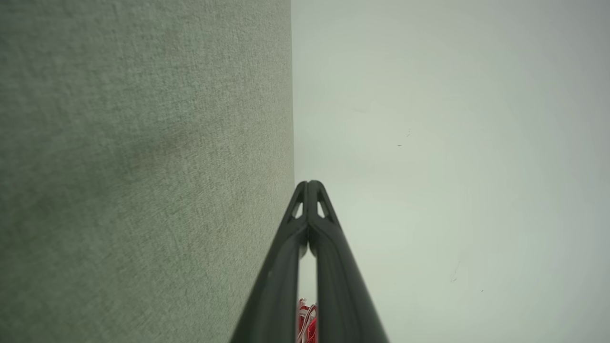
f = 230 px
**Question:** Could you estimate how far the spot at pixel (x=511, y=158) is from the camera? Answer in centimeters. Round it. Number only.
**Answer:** 37

